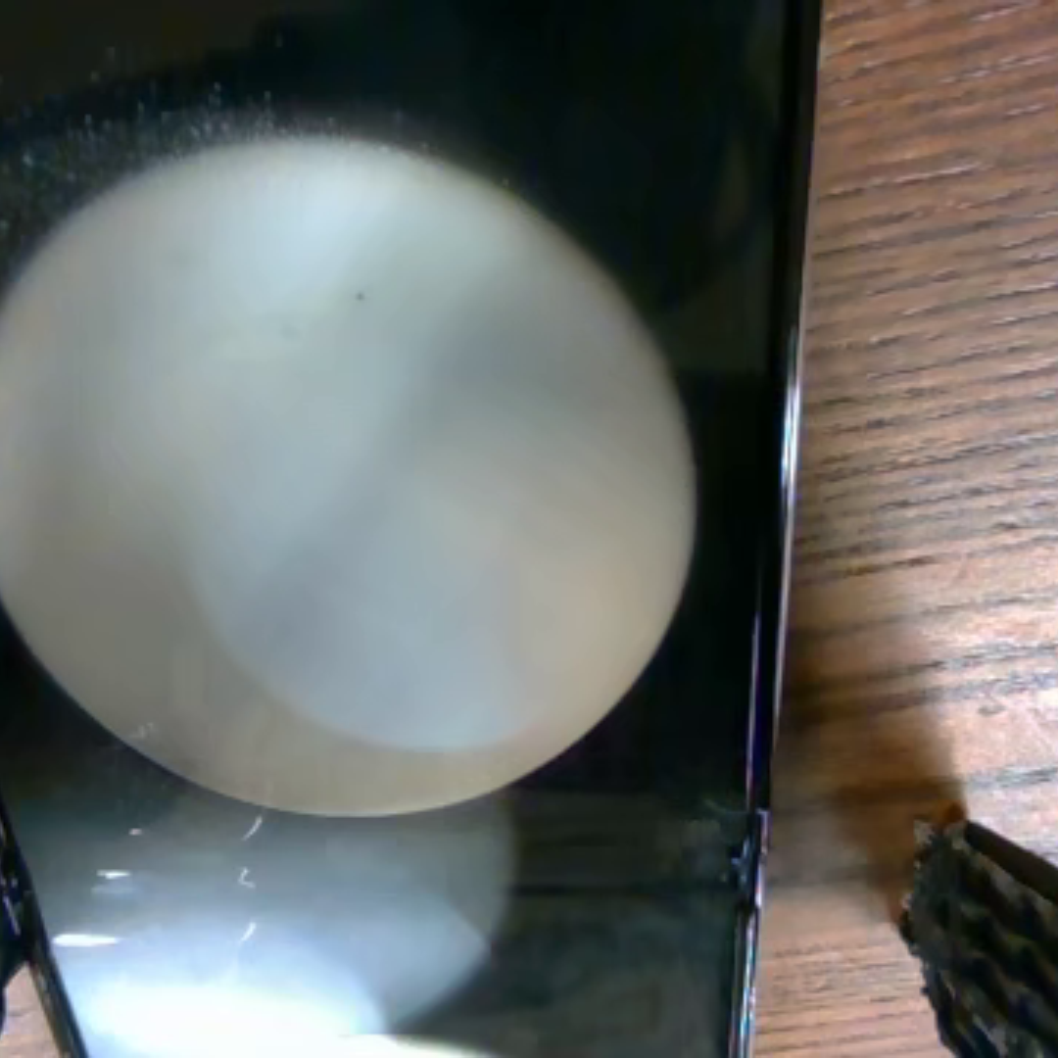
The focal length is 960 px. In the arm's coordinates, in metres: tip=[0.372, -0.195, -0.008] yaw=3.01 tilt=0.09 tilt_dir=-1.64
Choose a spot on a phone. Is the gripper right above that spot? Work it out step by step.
Phone: pixel (506, 915)
Spot straight below the gripper: (483, 864)
Error right in the image ≈ 0.003 m
Error up in the image ≈ -0.007 m
Image right, in the arm's axes = (cos(yaw), sin(yaw)) = (cos(3.01), sin(3.01)) = (-0.991, 0.131)
Image up, in the arm's axes = (-sin(yaw), cos(yaw)) = (-0.131, -0.991)
Move = error right * image right + error up * image up = 0.003 * (-0.991, 0.131) + (-0.007) * (-0.131, -0.991) = (-0.002, 0.007) m
Target = tip + move = (0.372, -0.195) + (-0.002, 0.007) = (0.370, -0.188) m
Length of the move = sqrt((-0.002)^2 + 0.007^2) = 0.007 m
Lined up (within 0.02 m)? 0.007 < 0.02, so yes
